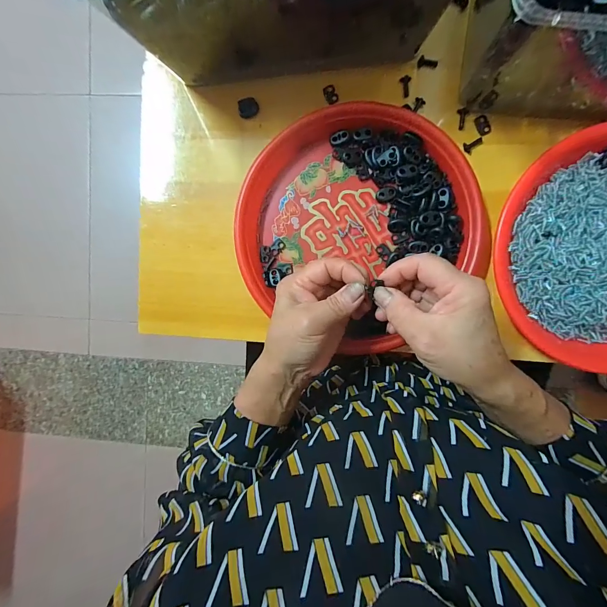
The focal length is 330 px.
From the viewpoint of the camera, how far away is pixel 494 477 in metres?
0.202

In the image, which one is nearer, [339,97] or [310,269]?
[310,269]

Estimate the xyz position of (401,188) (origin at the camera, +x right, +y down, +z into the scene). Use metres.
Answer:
(0.098, -0.115, 0.329)

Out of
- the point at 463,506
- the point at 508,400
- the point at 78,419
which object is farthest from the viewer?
the point at 78,419

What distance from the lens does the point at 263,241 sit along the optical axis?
0.354 m

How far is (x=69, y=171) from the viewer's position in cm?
110.3

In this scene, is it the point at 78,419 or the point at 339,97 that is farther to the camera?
the point at 78,419

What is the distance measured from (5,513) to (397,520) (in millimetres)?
1797

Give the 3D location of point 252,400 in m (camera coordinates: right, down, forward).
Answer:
(-0.046, 0.088, 0.295)

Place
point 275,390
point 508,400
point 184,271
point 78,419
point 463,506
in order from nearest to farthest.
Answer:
1. point 463,506
2. point 508,400
3. point 275,390
4. point 184,271
5. point 78,419

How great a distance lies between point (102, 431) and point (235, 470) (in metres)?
0.876

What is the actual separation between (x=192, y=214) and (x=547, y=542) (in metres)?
0.383

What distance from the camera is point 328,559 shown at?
179mm

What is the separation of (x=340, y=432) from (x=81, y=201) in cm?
128.0

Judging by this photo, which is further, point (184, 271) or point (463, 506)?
point (184, 271)

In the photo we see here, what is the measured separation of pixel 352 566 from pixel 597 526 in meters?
0.130

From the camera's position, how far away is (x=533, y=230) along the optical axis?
0.307 m

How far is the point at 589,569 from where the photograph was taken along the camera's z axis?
0.165 metres

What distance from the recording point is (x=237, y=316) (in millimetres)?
372

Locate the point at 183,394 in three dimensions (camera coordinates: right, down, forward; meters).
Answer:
(-0.337, 0.257, 0.922)

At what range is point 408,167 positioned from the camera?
31.9 centimetres

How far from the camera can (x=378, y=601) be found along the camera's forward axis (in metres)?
0.159

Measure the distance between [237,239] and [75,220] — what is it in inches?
43.24
